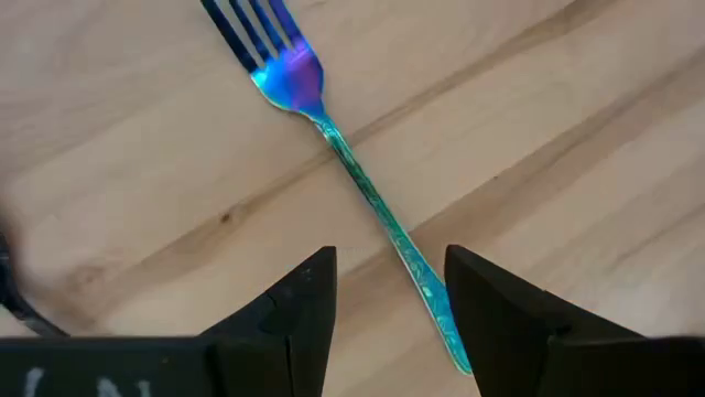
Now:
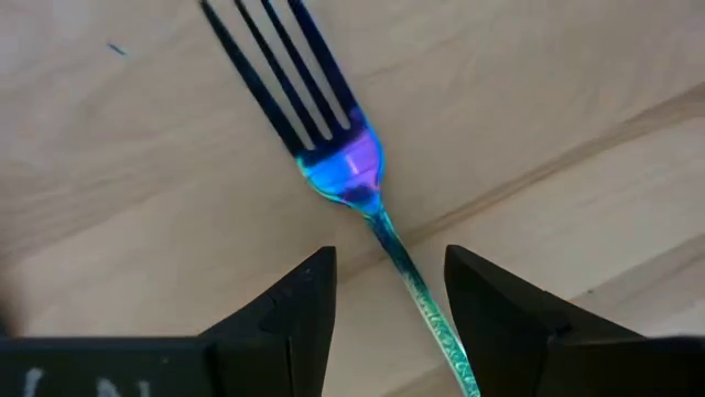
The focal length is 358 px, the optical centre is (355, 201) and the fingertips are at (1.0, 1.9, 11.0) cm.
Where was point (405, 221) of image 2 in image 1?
[347, 125]
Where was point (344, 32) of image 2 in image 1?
out of view
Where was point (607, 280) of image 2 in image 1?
[507, 168]
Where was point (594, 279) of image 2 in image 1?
[496, 167]
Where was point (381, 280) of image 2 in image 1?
[330, 178]
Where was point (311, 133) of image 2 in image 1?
[264, 56]
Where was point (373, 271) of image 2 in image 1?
[323, 170]
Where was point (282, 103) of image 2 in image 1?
[239, 31]
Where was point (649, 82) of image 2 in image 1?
[523, 9]
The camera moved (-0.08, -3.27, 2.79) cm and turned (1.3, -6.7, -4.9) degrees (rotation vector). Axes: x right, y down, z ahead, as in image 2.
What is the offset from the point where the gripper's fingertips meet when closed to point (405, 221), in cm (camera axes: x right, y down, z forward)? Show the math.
Match in image 1: (347, 125)
Lens distortion: small
Without the rotation = (347, 125) rotated by (-1.3, 6.7, 4.9) degrees = (395, 134)
Disparity in y = 134 - 221 = -87 px
Pixels from centre = 134 - 201 = -67 px
Depth = (focal length * move down - pixels from centre * move ahead) / disparity = (358 * (-3.27) - (-67) * 2.79) / (-87) = (-1170.66 - (-186.93)) / (-87) = -983.73 / (-87) = 11.3 cm
Right of the camera = (x - centre x) * depth / focal length = (405 - 355) * 11.3 / 358 = 1.6 cm
Down from the camera = (y - centre y) * depth / focal length = (221 - 201) * 11.3 / 358 = 0.6 cm
Offset = (right, down, depth) - fingertips = (1.6, 0.6, 11.3) - (1.0, 1.9, 11.0) = (0.6, -1.3, 0.3) cm
Between the fingers? maybe
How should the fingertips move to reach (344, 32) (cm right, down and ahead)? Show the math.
Match in image 1: out of view, so can't triangulate
Estimated depth ~ 10.5 cm
Right of the camera = (x - centre x) * depth / focal length = (344 - 355) * 10.5 / 358 = -0.3 cm
Down from the camera = (y - centre y) * depth / focal length = (32 - 201) * 10.5 / 358 = -5.0 cm
Offset = (right, down, depth) - fingertips = (-0.3, -5.0, 10.5) - (1.0, 1.9, 11.0) = (-1.3, -6.9, -0.5) cm
Between the fingers? no
